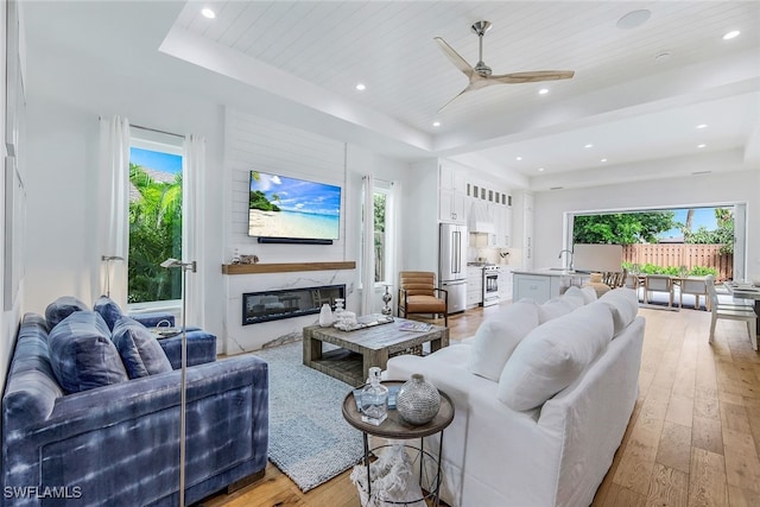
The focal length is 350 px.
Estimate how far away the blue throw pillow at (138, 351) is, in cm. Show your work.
Edge pixels: (125, 316), (151, 375)
Actual size ≈ 30.6 cm
Apparent size = √((151 − 125)² + (375 − 316)²) = 64 px
Distance = focal length × actual size / apparent size = 350 × 30.6 / 64 = 167.3 cm
